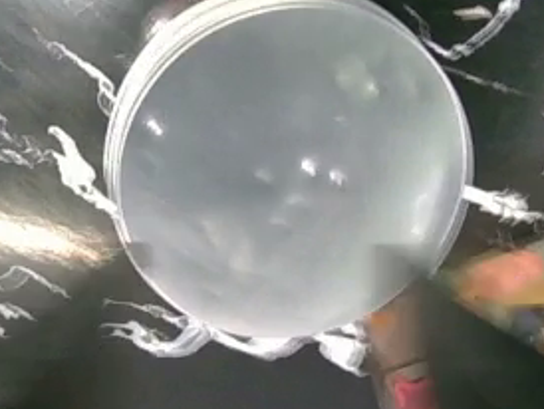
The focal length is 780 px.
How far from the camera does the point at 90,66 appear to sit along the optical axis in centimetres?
27.1

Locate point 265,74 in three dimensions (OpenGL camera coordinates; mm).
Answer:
(-2, 29, -170)

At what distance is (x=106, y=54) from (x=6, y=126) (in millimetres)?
44

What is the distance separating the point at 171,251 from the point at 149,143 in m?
0.027

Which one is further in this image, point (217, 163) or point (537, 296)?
point (537, 296)

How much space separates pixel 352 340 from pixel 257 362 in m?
0.040

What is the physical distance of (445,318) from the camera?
0.404 feet

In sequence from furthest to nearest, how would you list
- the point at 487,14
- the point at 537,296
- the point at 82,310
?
the point at 537,296 > the point at 487,14 > the point at 82,310

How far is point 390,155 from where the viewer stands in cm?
18.1

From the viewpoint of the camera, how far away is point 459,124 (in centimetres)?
18.3

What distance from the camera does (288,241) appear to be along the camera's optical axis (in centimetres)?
18.7

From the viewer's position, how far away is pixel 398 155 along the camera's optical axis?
0.596 feet

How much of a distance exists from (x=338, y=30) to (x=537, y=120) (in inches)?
5.94

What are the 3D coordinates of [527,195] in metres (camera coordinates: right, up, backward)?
(0.100, 0.004, -0.305)

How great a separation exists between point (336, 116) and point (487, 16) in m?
0.129

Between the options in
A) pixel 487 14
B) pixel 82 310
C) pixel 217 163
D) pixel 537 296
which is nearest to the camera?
pixel 82 310

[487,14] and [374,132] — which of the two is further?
[487,14]

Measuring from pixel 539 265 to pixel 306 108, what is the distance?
16.3 cm

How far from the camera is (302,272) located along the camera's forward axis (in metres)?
0.191

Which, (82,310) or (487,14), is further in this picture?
(487,14)

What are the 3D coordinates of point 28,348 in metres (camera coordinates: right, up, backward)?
(-0.031, -0.018, -0.099)

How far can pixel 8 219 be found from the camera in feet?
0.943

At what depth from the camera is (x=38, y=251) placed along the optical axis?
29.3 centimetres
